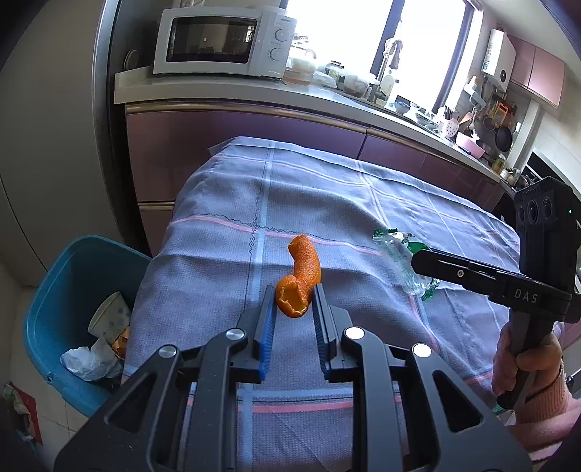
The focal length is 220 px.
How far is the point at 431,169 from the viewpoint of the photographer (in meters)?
0.845

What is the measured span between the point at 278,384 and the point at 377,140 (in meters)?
0.757

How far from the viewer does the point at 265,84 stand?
0.538 m

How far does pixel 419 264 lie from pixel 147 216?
760 mm

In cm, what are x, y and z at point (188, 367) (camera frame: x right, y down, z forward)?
(-3.7, 4.8, 6.4)

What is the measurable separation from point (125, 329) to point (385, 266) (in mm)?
383

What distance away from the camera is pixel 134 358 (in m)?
0.106

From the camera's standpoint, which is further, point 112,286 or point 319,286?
point 112,286

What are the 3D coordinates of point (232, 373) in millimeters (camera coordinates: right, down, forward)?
(-21, 49, 66)

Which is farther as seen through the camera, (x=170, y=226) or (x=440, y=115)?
(x=440, y=115)

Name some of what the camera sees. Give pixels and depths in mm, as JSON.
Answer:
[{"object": "orange peel", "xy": [300, 276], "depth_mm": 129}]

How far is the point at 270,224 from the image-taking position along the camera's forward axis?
235 mm

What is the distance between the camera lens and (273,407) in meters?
0.112

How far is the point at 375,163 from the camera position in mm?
748

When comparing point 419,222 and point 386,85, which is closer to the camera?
point 419,222

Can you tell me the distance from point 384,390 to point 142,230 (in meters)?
0.901

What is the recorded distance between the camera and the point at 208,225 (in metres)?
0.206

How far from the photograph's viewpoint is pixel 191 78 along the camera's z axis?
1.573 feet
